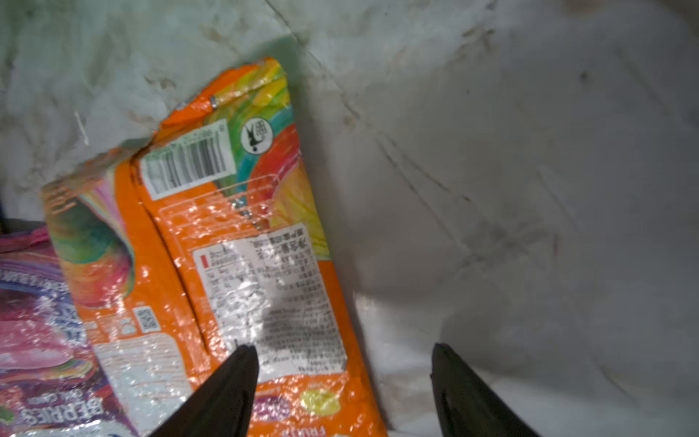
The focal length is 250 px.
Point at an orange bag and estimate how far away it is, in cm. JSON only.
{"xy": [219, 172], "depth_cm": 8.7}
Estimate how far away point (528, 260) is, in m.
0.085
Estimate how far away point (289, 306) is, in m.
0.099
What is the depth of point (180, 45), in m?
0.100
